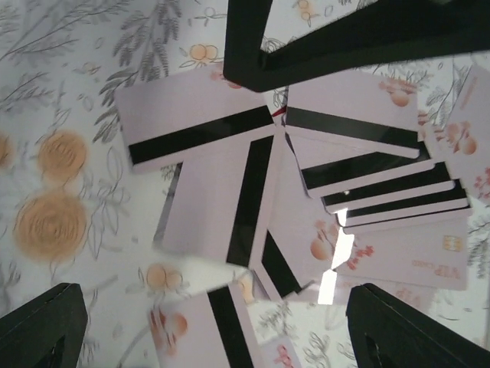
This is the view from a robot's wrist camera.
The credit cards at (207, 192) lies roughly 9.7cm from the fingertips.
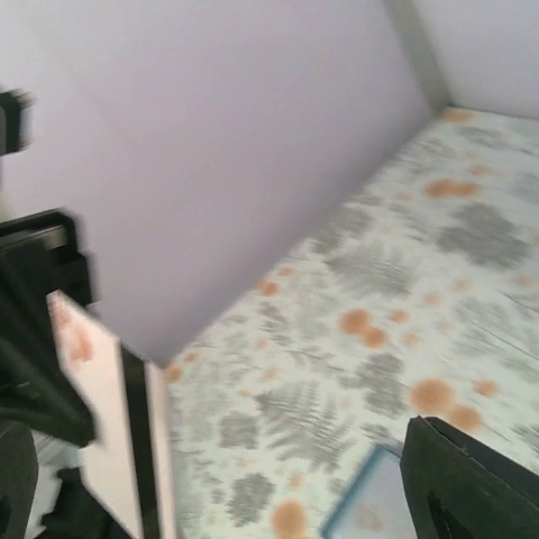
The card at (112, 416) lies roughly 5.2cm from the fingertips.
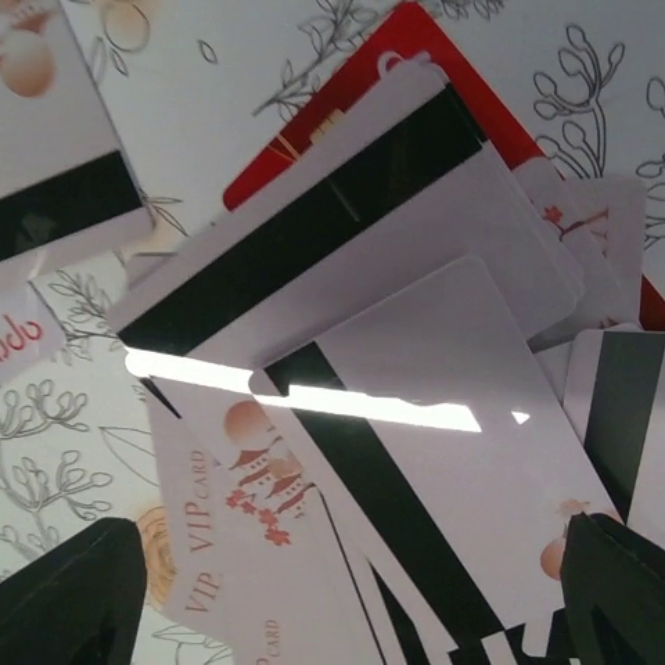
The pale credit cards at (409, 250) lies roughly 5.8cm from the fingertips.
